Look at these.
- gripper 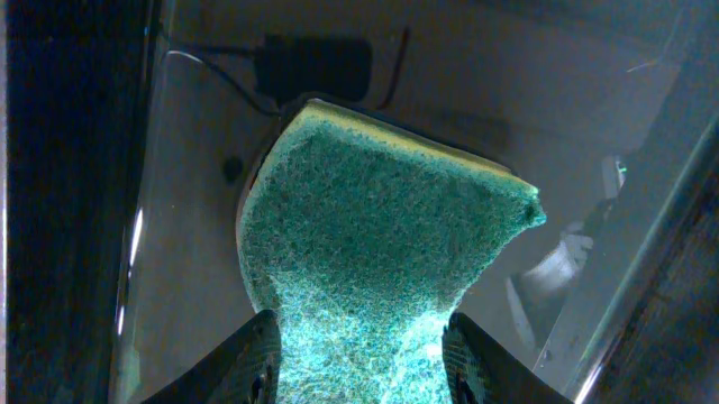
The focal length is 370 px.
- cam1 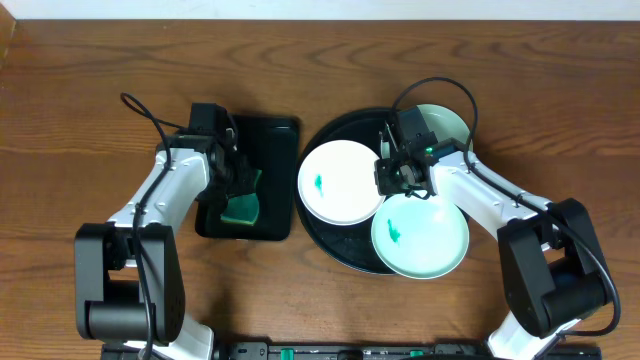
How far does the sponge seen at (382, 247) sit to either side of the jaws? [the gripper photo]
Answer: 0.6 centimetres to the right
